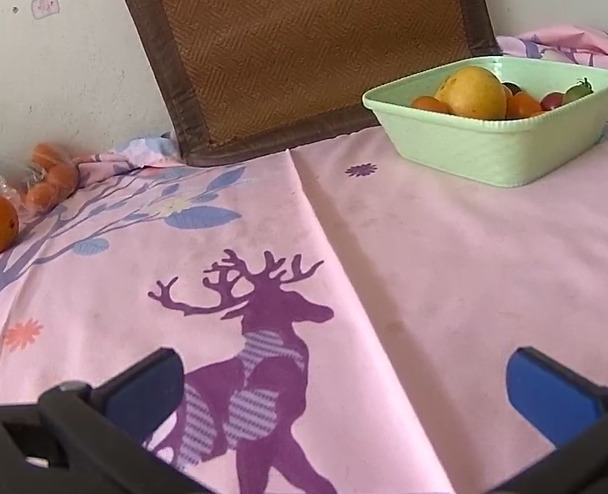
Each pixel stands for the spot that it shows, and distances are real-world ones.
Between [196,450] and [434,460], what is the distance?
101 mm

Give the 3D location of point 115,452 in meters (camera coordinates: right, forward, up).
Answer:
(-0.029, 0.071, -0.031)

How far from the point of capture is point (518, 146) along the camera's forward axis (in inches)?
11.93

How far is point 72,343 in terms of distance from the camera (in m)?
0.29

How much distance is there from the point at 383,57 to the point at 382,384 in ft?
1.45

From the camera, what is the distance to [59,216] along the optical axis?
1.611ft

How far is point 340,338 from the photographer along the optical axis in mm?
247

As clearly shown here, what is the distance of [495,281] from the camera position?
25.6 centimetres

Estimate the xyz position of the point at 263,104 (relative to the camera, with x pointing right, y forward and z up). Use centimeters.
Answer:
(-4.8, 57.0, 16.0)

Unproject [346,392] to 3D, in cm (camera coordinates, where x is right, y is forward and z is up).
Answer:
(1.8, 21.9, -6.4)

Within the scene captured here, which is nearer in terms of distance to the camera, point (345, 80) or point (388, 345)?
point (388, 345)

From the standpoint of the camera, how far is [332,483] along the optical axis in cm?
18.3

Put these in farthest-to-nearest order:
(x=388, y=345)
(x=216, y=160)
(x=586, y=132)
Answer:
(x=216, y=160), (x=586, y=132), (x=388, y=345)

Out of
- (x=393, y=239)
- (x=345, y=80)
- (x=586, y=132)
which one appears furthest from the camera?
(x=345, y=80)

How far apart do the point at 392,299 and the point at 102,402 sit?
0.19 metres

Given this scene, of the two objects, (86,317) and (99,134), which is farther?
(99,134)

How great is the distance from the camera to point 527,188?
32.7 cm

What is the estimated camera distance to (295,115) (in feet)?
1.85

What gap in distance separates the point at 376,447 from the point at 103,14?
533 millimetres

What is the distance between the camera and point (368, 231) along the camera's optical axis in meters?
0.32

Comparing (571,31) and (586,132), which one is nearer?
(586,132)

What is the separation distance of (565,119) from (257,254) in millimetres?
224

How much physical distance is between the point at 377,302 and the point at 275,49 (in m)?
0.38
